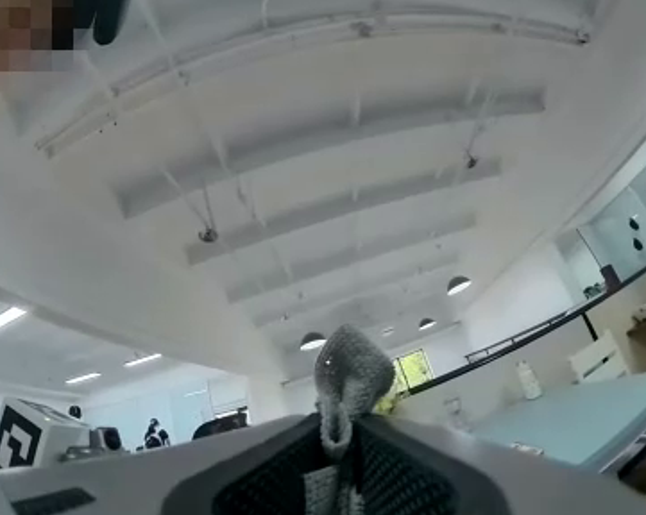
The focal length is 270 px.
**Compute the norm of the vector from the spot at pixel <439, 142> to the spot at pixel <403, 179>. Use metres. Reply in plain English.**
Measured in 3D, the distance from the spot at pixel <439, 142> to the spot at pixel <403, 179> is 0.78 m.

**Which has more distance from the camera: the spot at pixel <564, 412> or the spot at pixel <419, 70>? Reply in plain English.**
Measured from the camera, the farther of the spot at pixel <419, 70> and the spot at pixel <564, 412> is the spot at pixel <419, 70>.

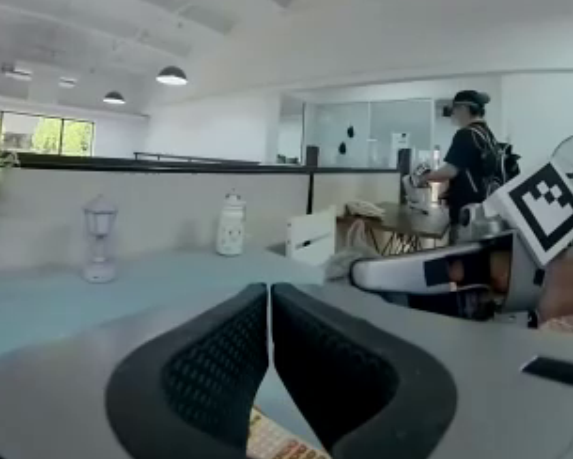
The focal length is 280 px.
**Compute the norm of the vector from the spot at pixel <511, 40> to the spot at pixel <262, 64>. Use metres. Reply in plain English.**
Measured in 3D, the distance from the spot at pixel <511, 40> to the spot at pixel <262, 64> is 3.68 m.

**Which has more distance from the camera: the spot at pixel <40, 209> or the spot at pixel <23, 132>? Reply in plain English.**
Measured from the camera, the farther of the spot at pixel <23, 132> and the spot at pixel <40, 209> is the spot at pixel <23, 132>.

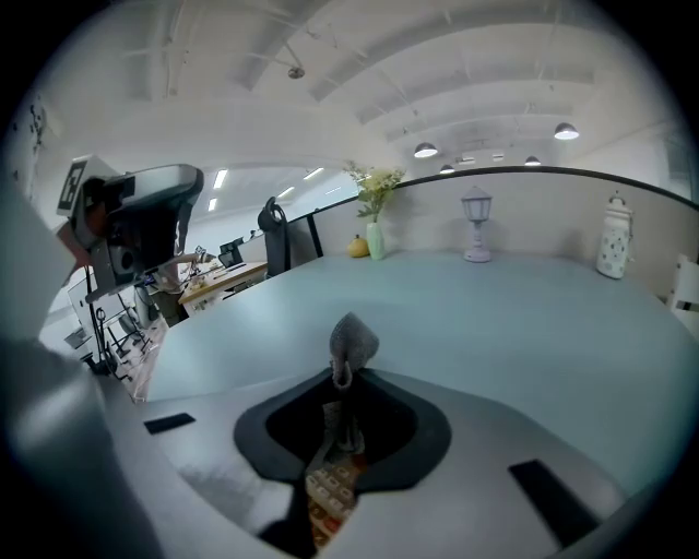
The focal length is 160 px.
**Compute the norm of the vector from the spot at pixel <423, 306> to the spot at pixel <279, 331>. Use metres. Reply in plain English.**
Measured in 3D, the distance from the spot at pixel <423, 306> to the spot at pixel <279, 331> is 0.26 m.

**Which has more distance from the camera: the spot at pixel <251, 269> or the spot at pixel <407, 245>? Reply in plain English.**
Measured from the camera, the farther of the spot at pixel <407, 245> and the spot at pixel <251, 269> is the spot at pixel <251, 269>.

